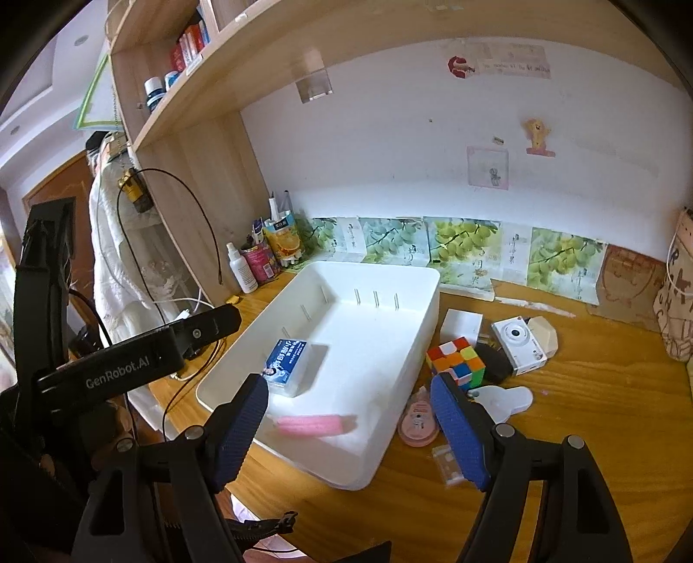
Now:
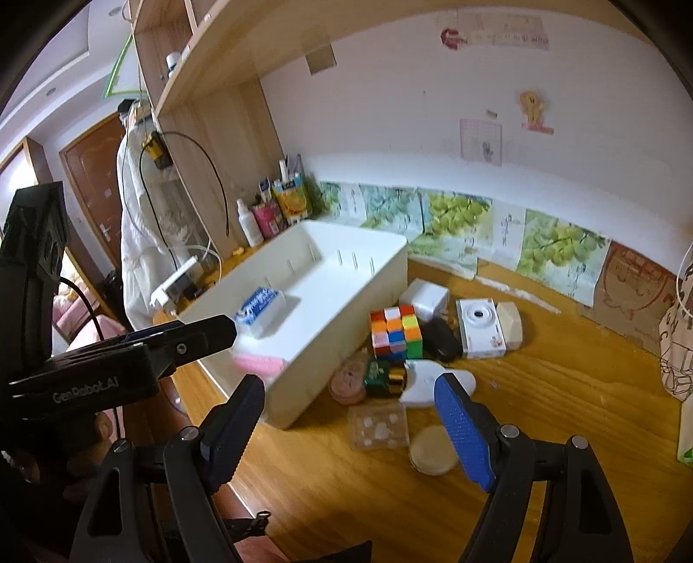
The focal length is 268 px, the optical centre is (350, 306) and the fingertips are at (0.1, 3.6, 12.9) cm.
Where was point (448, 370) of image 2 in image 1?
[506, 389]
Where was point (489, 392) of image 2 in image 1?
[543, 400]
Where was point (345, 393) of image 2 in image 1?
[421, 436]
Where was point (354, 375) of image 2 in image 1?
[423, 416]
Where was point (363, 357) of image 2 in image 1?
[423, 396]
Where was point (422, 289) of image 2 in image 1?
[459, 318]
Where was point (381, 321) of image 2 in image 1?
[441, 357]
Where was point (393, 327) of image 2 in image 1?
[455, 361]
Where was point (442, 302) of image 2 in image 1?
[480, 328]
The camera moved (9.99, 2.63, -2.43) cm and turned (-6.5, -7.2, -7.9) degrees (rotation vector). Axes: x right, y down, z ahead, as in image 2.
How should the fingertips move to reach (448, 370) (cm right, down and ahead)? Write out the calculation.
Match in image 1: (506, 389)
Lens distortion: too large to triangulate
Depth ≈ 28.3 cm
Right of the camera ≈ 11.1 cm
Down from the camera ≈ 7.3 cm
From the fingertips = (right, down, depth) - fingertips = (11.1, 7.3, 28.3) - (0.1, 3.6, 12.9) = (11.0, 3.7, 15.4) cm
Between the fingers? no
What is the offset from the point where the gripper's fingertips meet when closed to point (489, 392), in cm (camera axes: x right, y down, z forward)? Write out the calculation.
Match in image 1: (543, 400)
Lens distortion: too large to triangulate
Depth ≈ 26.6 cm
Right of the camera ≈ 15.9 cm
Down from the camera ≈ 9.9 cm
From the fingertips = (right, down, depth) - fingertips = (15.9, 9.9, 26.6) - (0.1, 3.6, 12.9) = (15.8, 6.3, 13.7) cm
Between the fingers? no
